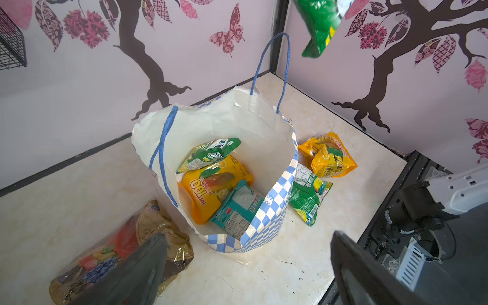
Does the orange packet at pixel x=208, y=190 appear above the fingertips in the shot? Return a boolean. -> True.
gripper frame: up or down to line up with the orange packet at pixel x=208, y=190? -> For pointing at the orange packet at pixel x=208, y=190, the required vertical shift in the tool frame is down.
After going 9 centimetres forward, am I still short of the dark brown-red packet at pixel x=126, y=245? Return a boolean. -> true
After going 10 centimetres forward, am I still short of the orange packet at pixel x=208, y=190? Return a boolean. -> true
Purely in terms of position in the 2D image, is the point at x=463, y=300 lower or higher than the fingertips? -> The point at x=463, y=300 is lower in the 2D image.
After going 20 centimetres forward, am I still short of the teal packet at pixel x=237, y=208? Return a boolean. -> true
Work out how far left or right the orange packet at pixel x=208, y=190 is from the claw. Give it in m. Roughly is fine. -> Roughly 0.10 metres left.
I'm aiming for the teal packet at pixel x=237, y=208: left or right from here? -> Left, judging by the image.
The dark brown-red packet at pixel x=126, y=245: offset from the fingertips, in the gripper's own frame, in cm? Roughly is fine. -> You'd move 25 centimetres left, 25 centimetres down and 17 centimetres forward.
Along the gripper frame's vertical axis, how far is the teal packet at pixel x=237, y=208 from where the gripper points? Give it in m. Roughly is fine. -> The TCP, moving up or down in gripper coordinates to center on the teal packet at pixel x=237, y=208, needs to go 0.25 metres down.
